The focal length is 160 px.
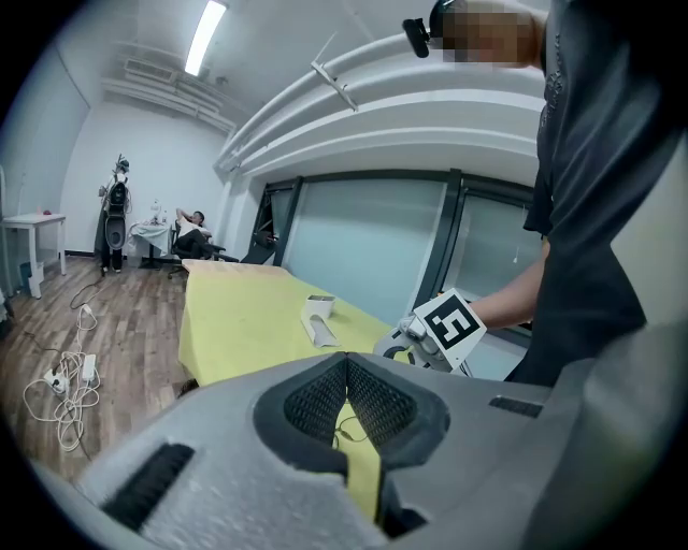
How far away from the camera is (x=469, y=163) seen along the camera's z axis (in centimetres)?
74.8

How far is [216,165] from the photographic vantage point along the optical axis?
2.23 m

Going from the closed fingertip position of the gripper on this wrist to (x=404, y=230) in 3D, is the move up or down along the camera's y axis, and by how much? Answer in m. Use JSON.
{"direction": "up", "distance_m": 0.380}

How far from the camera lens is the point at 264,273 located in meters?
1.09

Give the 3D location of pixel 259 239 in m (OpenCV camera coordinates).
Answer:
(-0.972, -0.392, 1.724)

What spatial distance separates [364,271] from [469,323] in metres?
1.20

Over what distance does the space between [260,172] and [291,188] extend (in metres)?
0.60

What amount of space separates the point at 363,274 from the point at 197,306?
1148mm

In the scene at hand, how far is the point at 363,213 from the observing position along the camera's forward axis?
4.549 feet

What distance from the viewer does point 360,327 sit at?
69.9 centimetres

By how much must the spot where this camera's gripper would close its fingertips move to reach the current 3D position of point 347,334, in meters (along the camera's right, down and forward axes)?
(0.006, 0.184, 0.488)

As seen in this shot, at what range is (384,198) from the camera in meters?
1.28

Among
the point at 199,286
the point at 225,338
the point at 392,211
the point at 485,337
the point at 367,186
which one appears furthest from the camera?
the point at 367,186

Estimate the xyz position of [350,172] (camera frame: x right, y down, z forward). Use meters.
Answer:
(0.067, -0.979, 1.426)

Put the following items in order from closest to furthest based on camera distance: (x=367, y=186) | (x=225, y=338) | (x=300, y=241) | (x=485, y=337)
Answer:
(x=225, y=338) < (x=485, y=337) < (x=367, y=186) < (x=300, y=241)

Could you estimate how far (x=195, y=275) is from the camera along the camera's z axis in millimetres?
644

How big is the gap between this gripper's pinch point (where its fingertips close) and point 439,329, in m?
0.14

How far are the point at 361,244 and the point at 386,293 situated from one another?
1.552 ft

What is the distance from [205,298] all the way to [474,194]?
1.59 meters

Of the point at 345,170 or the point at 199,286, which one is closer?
the point at 199,286

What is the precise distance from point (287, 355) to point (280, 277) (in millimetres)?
793

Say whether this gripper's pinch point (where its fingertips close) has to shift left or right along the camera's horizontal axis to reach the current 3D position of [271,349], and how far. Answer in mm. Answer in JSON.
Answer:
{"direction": "left", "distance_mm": 202}

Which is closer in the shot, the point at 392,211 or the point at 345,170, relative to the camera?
the point at 392,211

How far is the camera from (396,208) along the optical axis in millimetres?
1218

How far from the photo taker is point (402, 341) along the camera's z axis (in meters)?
0.23

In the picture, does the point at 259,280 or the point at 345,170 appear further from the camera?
the point at 345,170

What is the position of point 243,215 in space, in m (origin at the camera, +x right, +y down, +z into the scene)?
(-1.582, -0.909, 2.237)
